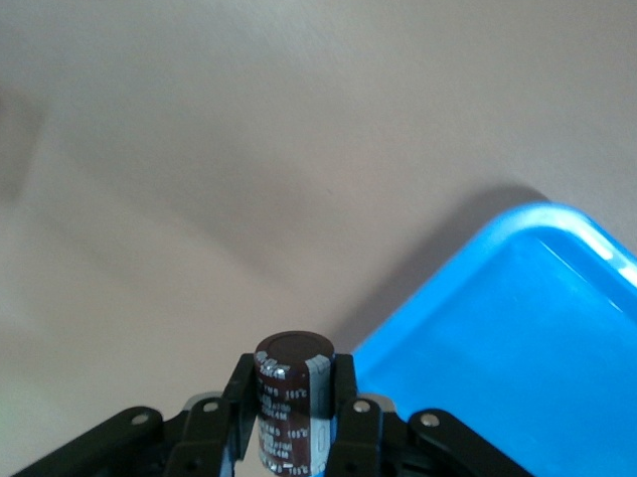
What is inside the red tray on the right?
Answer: The tray is blue, and it looks empty.
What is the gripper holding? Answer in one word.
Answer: Capacitor
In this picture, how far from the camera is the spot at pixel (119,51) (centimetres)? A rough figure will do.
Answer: 27
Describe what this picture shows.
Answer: A black gripper holds a dark brown cylindrical capacitor with pale printing over a light grey surface, with a blue plastic tray at the right.
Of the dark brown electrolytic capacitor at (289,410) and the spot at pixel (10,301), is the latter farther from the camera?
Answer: yes
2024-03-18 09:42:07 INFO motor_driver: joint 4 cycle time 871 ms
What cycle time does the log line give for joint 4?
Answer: 871 ms
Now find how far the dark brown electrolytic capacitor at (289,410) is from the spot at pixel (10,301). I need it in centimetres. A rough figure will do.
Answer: 34
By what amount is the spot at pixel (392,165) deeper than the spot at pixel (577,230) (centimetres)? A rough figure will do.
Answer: 4
